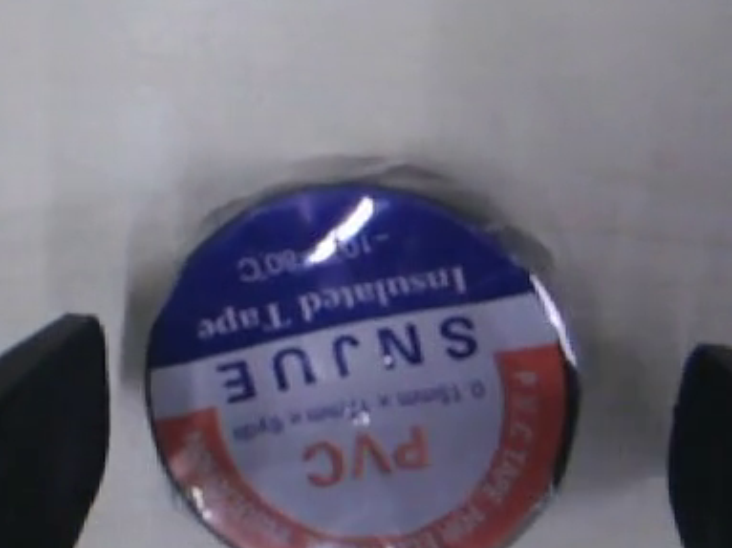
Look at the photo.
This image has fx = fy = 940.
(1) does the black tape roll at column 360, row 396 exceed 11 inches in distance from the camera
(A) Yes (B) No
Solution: B
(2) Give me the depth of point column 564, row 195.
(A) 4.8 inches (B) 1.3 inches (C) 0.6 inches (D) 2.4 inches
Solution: A
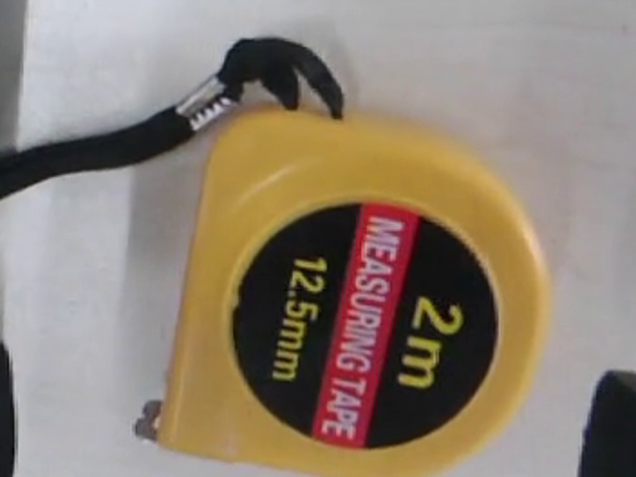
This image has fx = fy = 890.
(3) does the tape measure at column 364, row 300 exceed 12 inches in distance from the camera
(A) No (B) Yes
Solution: A
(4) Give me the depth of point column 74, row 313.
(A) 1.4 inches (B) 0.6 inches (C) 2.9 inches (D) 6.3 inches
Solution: D
